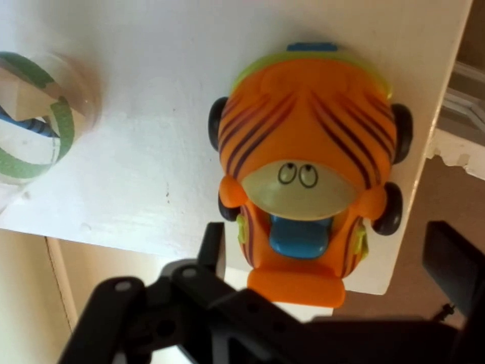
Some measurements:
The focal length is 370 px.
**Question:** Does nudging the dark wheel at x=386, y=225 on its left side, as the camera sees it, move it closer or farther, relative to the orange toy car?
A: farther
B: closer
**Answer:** A: farther

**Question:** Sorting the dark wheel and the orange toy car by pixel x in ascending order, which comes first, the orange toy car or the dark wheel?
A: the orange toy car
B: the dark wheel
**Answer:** A: the orange toy car

